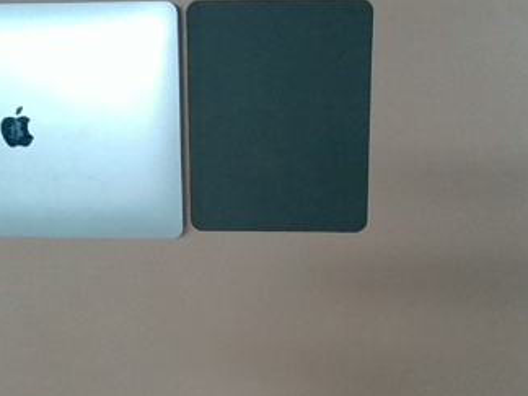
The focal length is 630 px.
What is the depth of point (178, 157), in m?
0.58
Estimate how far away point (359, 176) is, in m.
0.58
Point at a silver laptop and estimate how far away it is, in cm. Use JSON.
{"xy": [13, 118], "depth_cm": 57.7}
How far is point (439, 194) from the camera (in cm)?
58.1
